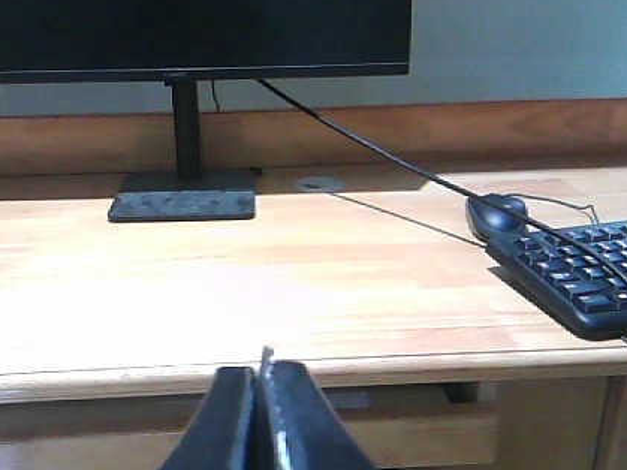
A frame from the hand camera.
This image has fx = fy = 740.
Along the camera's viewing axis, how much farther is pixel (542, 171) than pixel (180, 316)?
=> 39.6 cm
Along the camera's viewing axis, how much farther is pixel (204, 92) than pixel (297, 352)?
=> 42.9 cm
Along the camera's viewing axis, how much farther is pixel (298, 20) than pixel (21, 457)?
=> 25.2 cm
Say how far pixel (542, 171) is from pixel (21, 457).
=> 75.3 cm
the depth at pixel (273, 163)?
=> 105.6 cm
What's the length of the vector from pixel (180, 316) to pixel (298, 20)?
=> 38.1 cm
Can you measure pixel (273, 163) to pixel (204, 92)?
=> 14.0 cm
